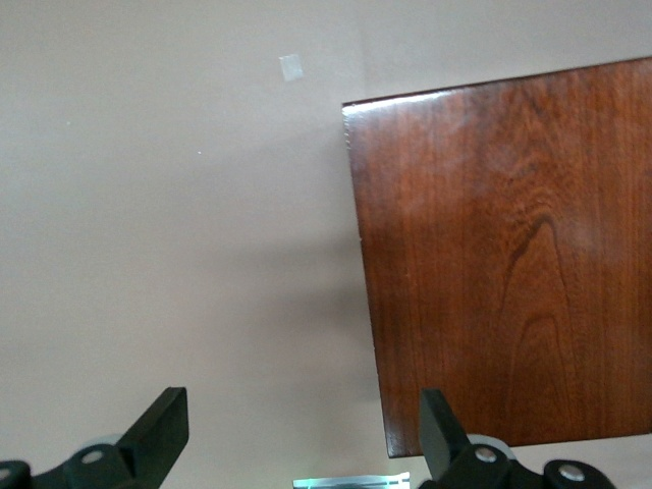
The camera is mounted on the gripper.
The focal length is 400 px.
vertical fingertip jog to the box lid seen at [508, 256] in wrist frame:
up by 40 mm
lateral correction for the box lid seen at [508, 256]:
right
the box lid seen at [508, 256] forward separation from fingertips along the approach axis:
181 mm
